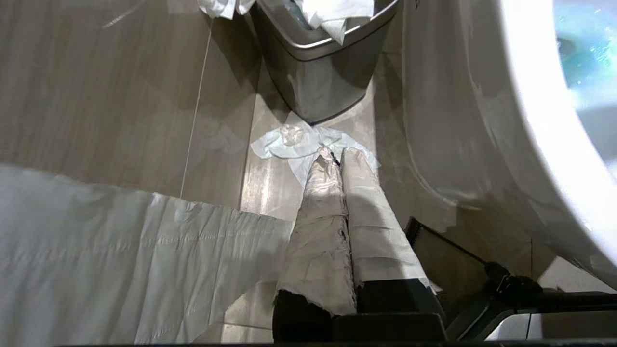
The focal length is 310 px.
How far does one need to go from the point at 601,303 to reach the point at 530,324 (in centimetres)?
10.8

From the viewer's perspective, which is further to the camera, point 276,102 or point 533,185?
point 276,102

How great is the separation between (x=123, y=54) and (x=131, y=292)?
21.8 centimetres

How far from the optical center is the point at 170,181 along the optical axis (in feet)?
1.170

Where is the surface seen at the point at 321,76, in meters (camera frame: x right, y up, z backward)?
(0.020, 0.167, -0.505)

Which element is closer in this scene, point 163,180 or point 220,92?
point 163,180

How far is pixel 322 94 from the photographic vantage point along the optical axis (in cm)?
57.6

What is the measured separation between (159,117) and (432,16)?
510mm

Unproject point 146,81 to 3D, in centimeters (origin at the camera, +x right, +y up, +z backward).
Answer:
(-15.8, 9.5, -30.2)

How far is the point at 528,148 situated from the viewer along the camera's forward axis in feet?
0.835

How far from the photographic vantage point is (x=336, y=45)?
424 millimetres

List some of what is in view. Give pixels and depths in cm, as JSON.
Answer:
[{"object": "floor", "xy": [121, 96], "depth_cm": 26.9}]

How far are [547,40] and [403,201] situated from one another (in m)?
0.457

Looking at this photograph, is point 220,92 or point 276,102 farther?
point 276,102

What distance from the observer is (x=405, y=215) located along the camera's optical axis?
26.80 inches

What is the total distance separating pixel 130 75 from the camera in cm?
28.0

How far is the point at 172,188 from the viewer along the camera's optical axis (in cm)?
36.6

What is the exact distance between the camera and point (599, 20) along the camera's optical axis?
16.93 inches
